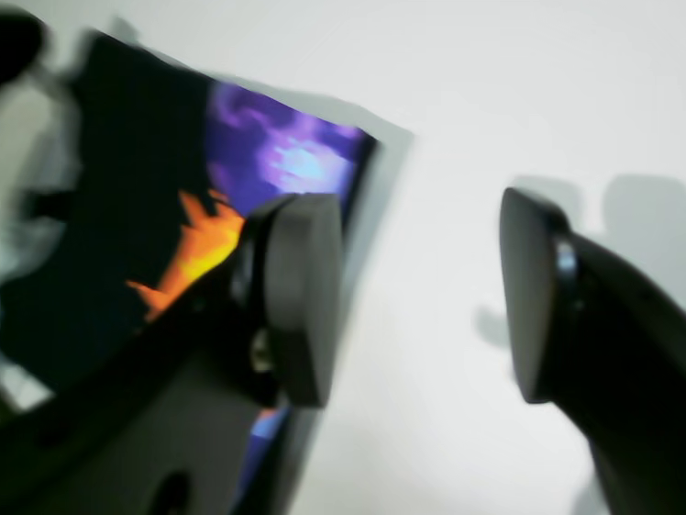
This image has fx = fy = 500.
depth order the T-shirt at pixel (x=137, y=203) vs the spot at pixel (x=137, y=472) - farther: The T-shirt at pixel (x=137, y=203).
the spot at pixel (x=112, y=188) vs the spot at pixel (x=348, y=197) nearer camera: The spot at pixel (x=348, y=197).
distance camera to the spot at pixel (x=126, y=169): 0.340 metres.
the spot at pixel (x=215, y=415) depth (from camera): 0.079 metres.
